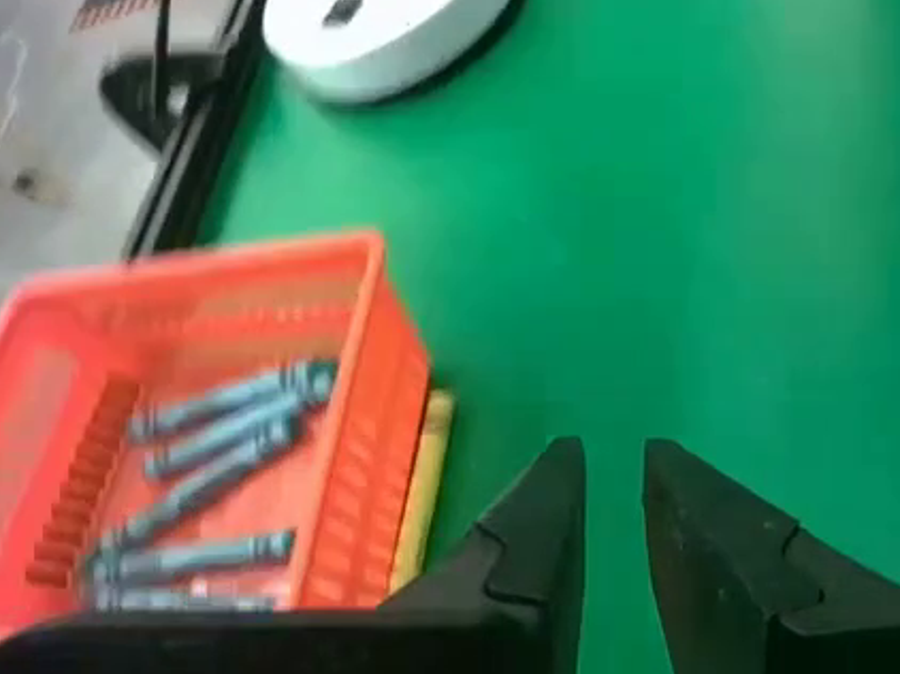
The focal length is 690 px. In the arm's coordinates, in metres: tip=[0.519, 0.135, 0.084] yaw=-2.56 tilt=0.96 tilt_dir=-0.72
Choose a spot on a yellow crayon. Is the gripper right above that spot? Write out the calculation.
Yellow crayon: pixel (423, 480)
Going straight down, the gripper lands at: (707, 581)
Error right in the picture ≈ -0.078 m
Error up in the picture ≈ 0.033 m
Picture right, in the arm's axes = (cos(yaw), sin(yaw)) = (cos(-2.56), sin(-2.56)) = (-0.836, -0.549)
Picture up, in the arm's axes = (-sin(yaw), cos(yaw)) = (0.549, -0.836)
Move = error right × picture right + error up × picture up = -0.078 × (-0.836, -0.549) + 0.033 × (0.549, -0.836) = (0.083, 0.015) m
New position = tip + move = (0.519, 0.135) + (0.083, 0.015) = (0.602, 0.150) m
Distance to move = √(0.083² + 0.015²) = 0.084 m
Lined up (within 0.02 m)? 0.084 ≥ 0.02, so no
